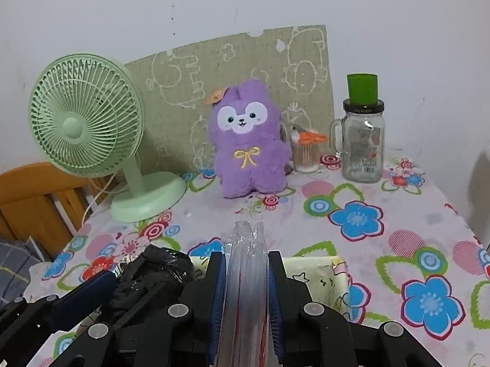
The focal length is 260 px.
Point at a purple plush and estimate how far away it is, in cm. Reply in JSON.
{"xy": [251, 157], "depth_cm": 43.4}
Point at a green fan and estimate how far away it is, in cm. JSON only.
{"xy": [85, 115], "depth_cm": 31.7}
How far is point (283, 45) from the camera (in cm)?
44.8
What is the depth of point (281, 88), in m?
0.495
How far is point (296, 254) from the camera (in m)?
0.323
